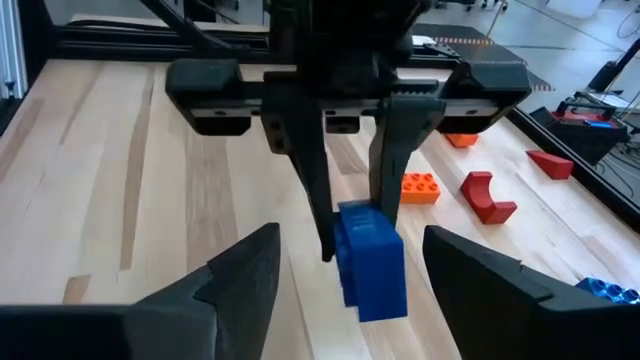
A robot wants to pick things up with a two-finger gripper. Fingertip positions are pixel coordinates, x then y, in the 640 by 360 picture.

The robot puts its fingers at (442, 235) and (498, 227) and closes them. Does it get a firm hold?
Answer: No

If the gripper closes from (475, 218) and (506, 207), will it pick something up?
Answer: Yes

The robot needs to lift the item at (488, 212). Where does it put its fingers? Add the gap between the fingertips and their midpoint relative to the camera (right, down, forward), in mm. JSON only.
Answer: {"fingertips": [[453, 177], [495, 230]], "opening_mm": 86, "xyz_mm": [178, 27, 393]}

